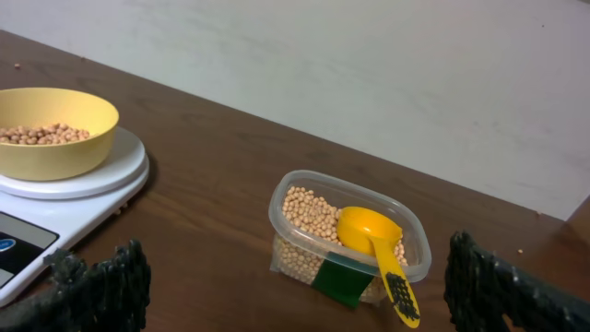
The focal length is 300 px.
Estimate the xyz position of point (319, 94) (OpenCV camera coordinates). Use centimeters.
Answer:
(5.4, -13.9, 59.5)

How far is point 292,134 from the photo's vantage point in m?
0.598

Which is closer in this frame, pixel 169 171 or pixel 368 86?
pixel 169 171

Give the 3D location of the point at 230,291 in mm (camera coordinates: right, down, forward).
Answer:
(-56, 116, 270)

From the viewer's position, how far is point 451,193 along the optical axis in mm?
611

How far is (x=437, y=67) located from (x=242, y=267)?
498 mm

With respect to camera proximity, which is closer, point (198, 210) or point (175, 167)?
point (198, 210)

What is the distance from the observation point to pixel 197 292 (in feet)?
0.859

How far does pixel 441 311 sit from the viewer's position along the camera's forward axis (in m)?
0.311

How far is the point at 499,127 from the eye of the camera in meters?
0.596

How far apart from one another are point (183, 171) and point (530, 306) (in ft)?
1.284

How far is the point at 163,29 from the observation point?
572mm

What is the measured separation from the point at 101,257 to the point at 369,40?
517mm

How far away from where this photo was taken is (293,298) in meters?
0.282

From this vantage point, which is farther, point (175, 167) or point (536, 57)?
point (536, 57)

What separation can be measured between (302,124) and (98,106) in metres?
0.386

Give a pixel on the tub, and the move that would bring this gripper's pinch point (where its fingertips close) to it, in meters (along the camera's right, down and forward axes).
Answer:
(310, 214), offset (0.019, 0.016, 0.212)

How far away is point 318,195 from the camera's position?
0.345 meters
